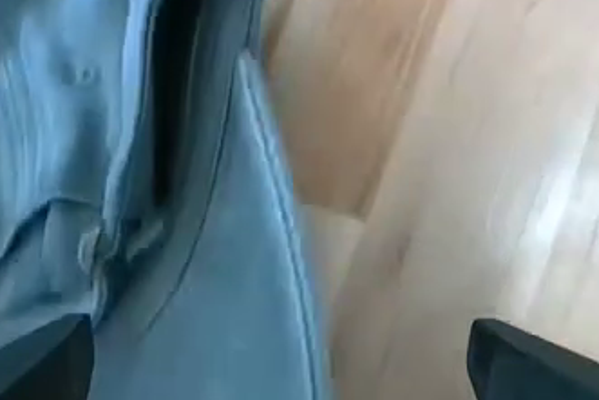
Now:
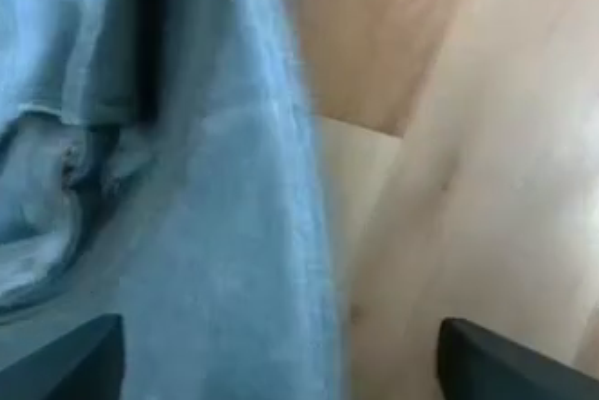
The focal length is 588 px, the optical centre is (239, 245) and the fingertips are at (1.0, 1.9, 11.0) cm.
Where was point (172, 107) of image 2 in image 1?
[183, 197]
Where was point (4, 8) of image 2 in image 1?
[29, 103]
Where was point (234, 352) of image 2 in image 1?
out of view
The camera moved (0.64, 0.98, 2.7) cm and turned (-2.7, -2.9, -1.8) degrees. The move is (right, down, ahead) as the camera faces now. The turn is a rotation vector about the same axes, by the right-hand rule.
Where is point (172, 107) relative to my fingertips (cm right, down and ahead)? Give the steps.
In image 1: (183, 197)
Lens distortion: small
Corrected for the turn = (183, 197) rotated by (2.7, 2.9, 1.8) degrees = (215, 168)
Shift in y = 168 - 107 = 61 px
Pixels from centre = 168 - 245 = -77 px
Depth = (focal length · move down - pixels from centre · move ahead) / shift = (588 · 0.98 - (-77) · 2.7) / 61 = (576.24 - (-207.9)) / 61 = 784.14 / 61 = 12.9 cm
Right of the camera = (x - centre x) · depth / focal length = (172 - 239) · 12.9 / 588 = -1.5 cm
Down from the camera = (y - centre y) · depth / focal length = (107 - 245) · 12.9 / 588 = -3.0 cm
Offset = (right, down, depth) - fingertips = (-1.5, -3.0, 12.9) - (1.0, 1.9, 11.0) = (-2.5, -4.9, 1.9) cm
Between the fingers? no
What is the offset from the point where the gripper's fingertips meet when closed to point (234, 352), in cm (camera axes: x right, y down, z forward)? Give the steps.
In image 1: out of view, so can't triangulate
Depth by eye ≈ 10.6 cm
Right of the camera = (x - centre x) · depth / focal length = (234 - 239) · 10.6 / 588 = -0.1 cm
Down from the camera = (y - centre y) · depth / focal length = (352 - 245) · 10.6 / 588 = 1.9 cm
Offset = (right, down, depth) - fingertips = (-0.1, 1.9, 10.6) - (1.0, 1.9, 11.0) = (-1.1, 0.0, -0.4) cm
Between the fingers? yes
